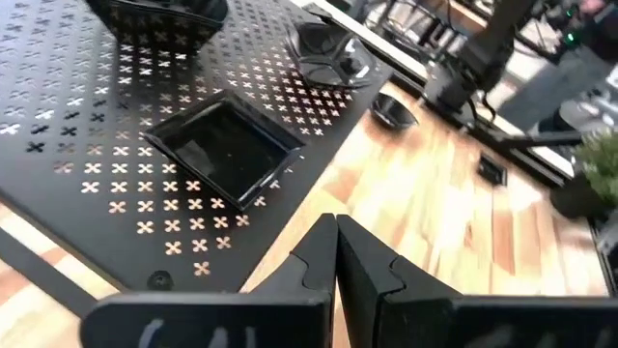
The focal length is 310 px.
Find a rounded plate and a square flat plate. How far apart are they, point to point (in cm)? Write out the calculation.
Rounded plate: pixel (328, 55), depth: about 26.8 cm
Square flat plate: pixel (224, 150), depth: about 17.6 cm
Difference across the image: about 11.0 cm
Depth difference = 26.8 - 17.6 = 9.2 cm
Straight-line distance = sqrt(difference across the image^2 + depth difference^2) = sqrt(11.0^2 + 9.2^2) = 14.3 cm
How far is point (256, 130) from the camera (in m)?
0.189
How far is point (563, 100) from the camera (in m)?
1.846
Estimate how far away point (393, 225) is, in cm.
42.3
